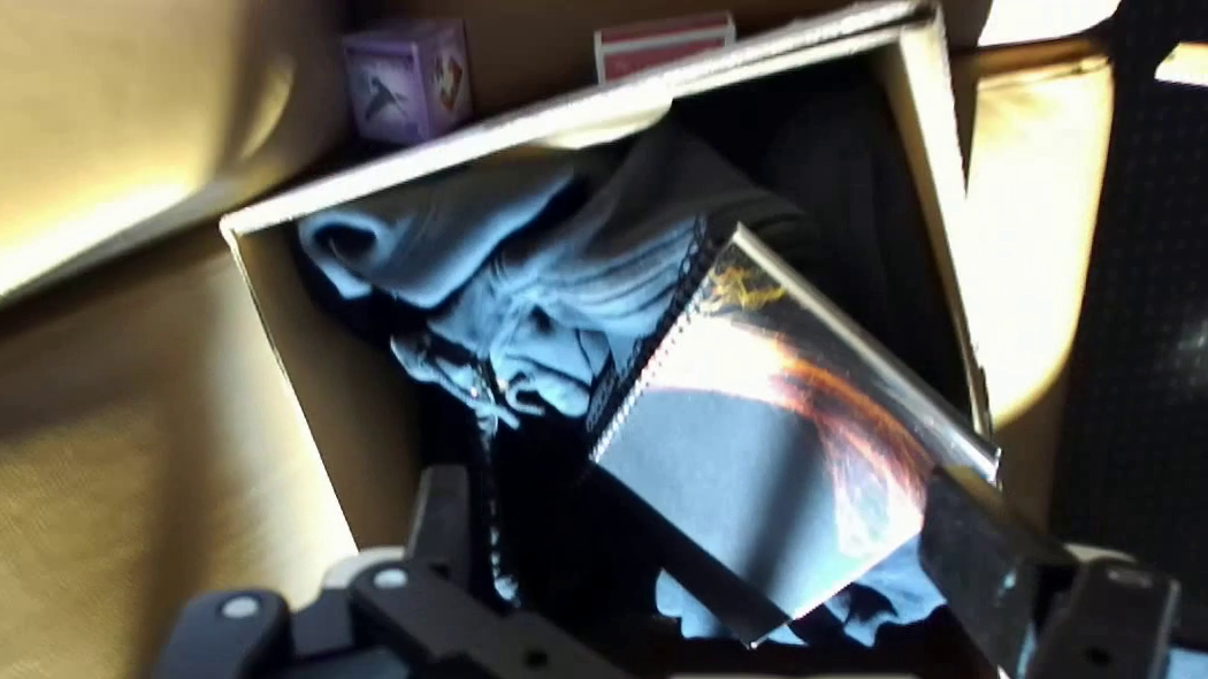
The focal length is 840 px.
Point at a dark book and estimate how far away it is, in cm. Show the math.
Location: (770, 429)
Endpoints: (649, 343), (883, 557)
Size in the image = √((883 - 649)² + (557 - 343)²) = 317 px
Physical size ≈ 15.3 cm
Distance = focal length · physical size / size in the image = 840 · 15.3 / 317 = 40.5 cm
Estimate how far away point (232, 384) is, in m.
0.427
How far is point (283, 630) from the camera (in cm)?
10.5
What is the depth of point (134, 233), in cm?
39.4
